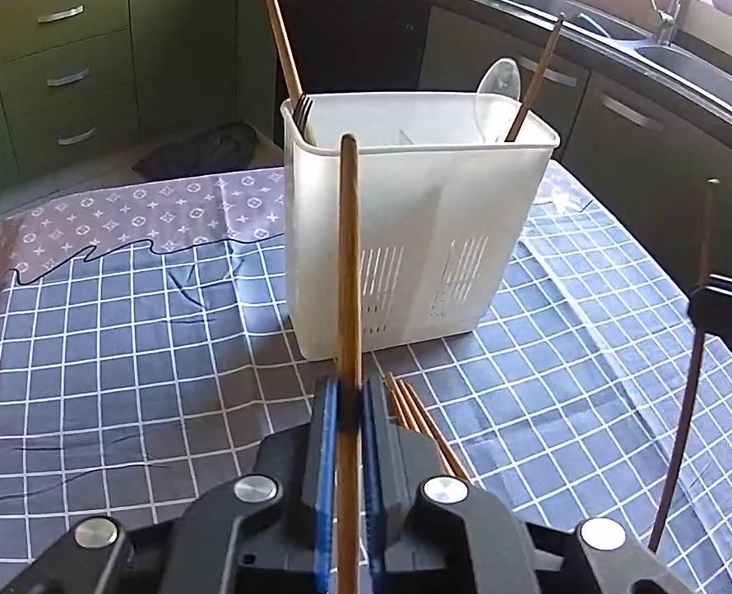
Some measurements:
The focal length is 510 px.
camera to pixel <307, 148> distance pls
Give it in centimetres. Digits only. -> 21.4
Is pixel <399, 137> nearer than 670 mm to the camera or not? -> Yes.
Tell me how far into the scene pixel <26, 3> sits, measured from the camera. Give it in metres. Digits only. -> 1.045
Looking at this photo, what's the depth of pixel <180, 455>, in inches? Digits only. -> 10.6
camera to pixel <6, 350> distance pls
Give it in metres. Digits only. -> 0.294
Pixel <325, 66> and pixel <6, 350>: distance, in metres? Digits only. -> 1.272
